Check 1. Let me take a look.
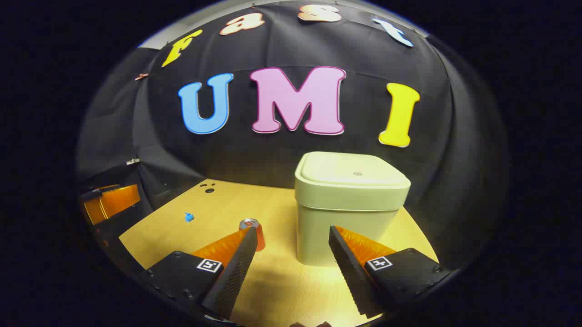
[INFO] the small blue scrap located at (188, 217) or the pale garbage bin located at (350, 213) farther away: small blue scrap
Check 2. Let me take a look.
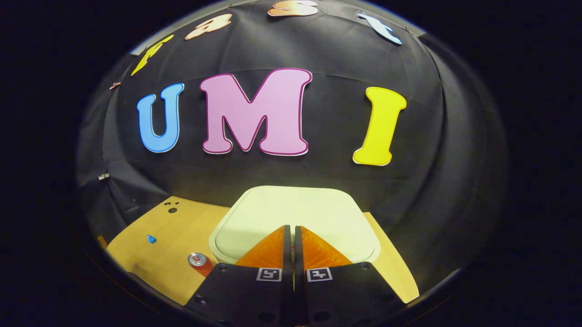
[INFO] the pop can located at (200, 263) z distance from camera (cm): 22.1
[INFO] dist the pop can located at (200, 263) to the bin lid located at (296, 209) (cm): 28.7
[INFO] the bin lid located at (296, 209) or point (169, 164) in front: bin lid located at (296, 209)
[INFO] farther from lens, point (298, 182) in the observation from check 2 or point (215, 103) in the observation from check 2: point (298, 182) in the observation from check 2
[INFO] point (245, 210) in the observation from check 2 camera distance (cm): 20.9
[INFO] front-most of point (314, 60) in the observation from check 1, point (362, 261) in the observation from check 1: point (362, 261) in the observation from check 1
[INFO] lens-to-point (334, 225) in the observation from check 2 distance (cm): 18.3
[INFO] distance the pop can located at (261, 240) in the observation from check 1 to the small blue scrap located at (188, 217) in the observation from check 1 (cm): 35.5
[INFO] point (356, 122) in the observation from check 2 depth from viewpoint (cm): 39.1
